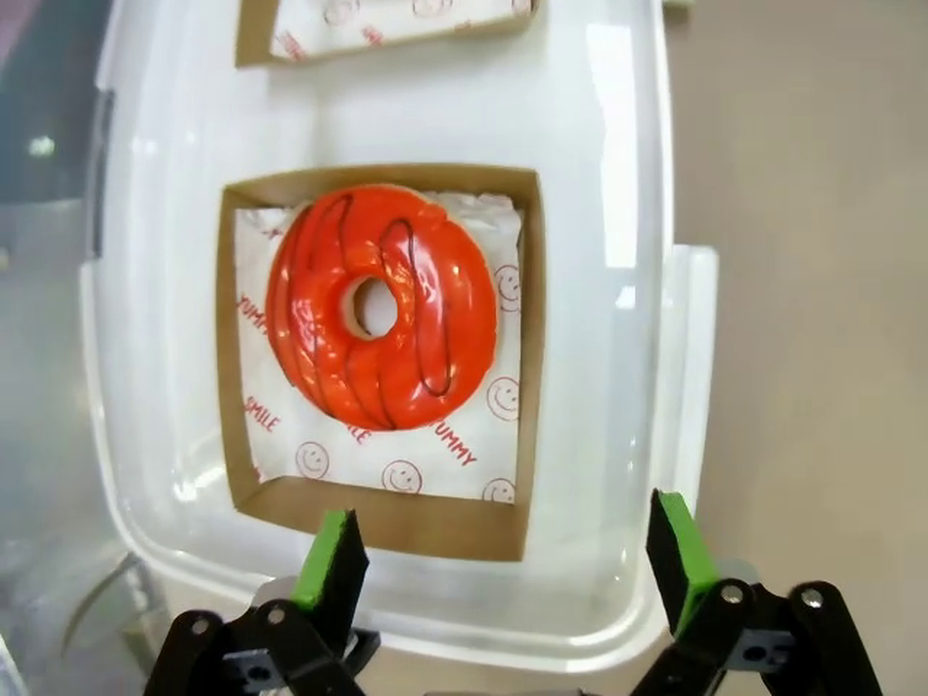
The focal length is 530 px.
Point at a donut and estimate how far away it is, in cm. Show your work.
Position in the image: (403, 377)
Edges: (381, 184), (381, 429)
Size in pixels = 429 - 184 = 245 px
Real size ~ 9.0 cm
Depth = focal length * real size / size in pixels = 530 * 9.0 / 245 = 19.5 cm
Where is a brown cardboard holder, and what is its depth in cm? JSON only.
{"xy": [453, 528], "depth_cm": 21.0}
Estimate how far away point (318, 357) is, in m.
0.19
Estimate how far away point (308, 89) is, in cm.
21.2
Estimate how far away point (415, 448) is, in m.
0.23
